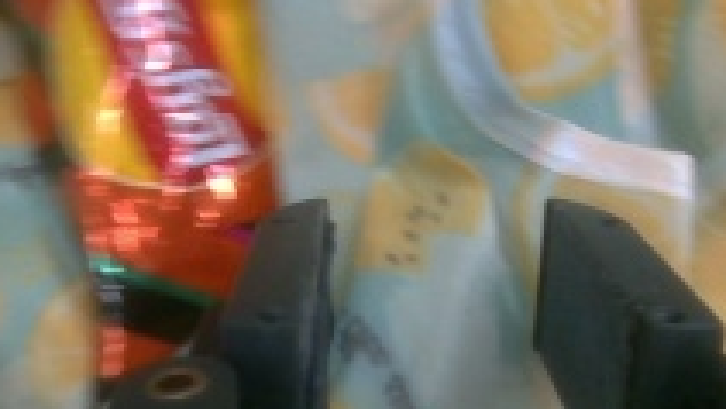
### Tell me the distance from the viewpoint to pixel column 490, row 276. (in centimetres) A rough figure will do.
Approx. 10 cm.

### What is the distance between the camera and pixel column 713, row 115 (centimetres)? A rough figure will do.
Approx. 13 cm.

### which one is more distant pixel column 321, row 252 or pixel column 693, row 18
Pixel column 693, row 18.

### Which is closest to the camera between pixel column 507, row 97 and pixel column 218, row 18?
Pixel column 507, row 97.

### How far is pixel column 473, row 60 from me, looking through this camera (centimetres)? A rough figure will do.
Approx. 10 cm.

